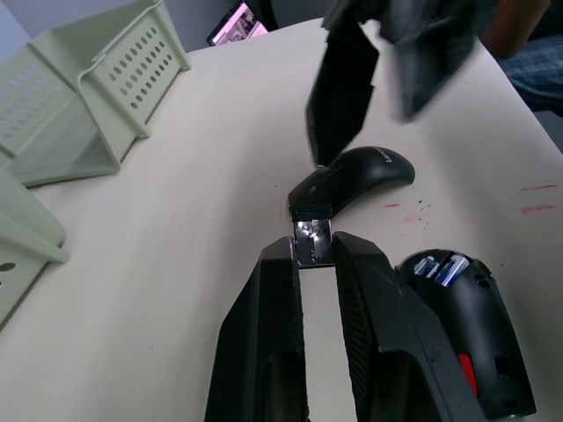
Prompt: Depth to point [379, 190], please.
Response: Approx. 11.7 inches.

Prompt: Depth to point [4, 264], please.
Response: Approx. 12.5 inches.

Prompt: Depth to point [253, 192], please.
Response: Approx. 13.6 inches.

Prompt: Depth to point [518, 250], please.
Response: Approx. 9.0 inches.

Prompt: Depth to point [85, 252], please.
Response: Approx. 14.3 inches.

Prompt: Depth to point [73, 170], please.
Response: Approx. 18.7 inches.

